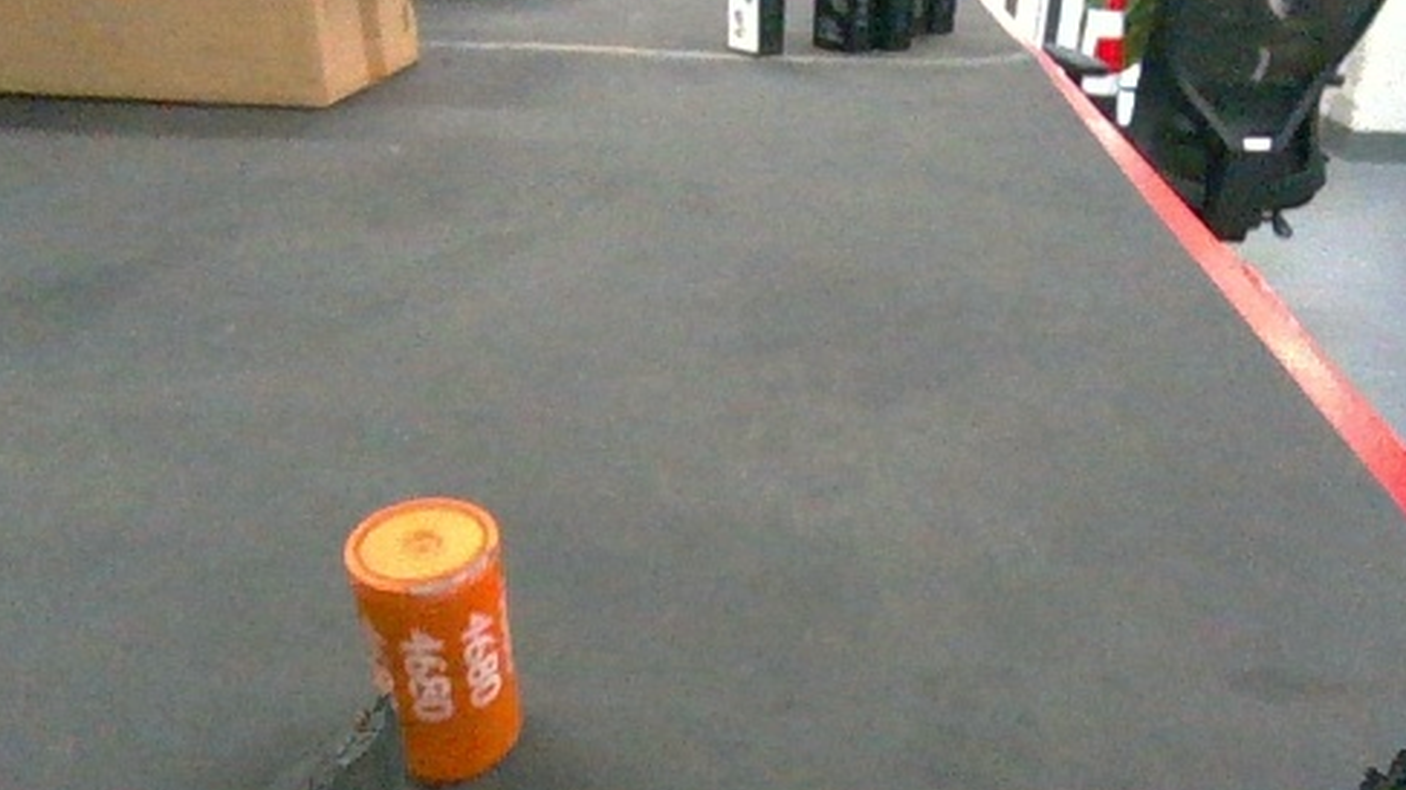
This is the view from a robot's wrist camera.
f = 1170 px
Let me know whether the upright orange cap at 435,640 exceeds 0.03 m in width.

Yes.

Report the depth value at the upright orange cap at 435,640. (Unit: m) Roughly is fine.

I'd estimate 0.34 m.

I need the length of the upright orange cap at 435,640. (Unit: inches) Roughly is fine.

around 4 in

